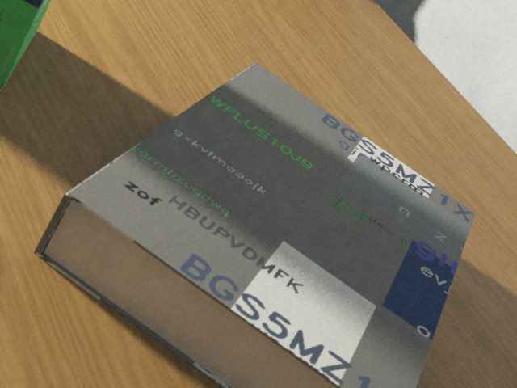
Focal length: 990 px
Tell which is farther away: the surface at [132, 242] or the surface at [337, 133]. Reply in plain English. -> The farther one is the surface at [337, 133].
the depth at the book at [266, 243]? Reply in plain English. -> Somewhere near 0.349 m.
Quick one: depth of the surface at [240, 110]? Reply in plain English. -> Around 0.426 m.
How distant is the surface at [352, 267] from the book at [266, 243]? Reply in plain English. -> Looks like 0.038 m.
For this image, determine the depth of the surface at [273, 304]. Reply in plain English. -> 0.322 m or so.
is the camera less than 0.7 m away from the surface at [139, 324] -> yep
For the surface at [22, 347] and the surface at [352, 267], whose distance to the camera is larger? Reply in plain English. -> The surface at [352, 267], it's more distant.
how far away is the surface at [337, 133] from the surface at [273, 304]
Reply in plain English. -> Estimated: 0.155 m.
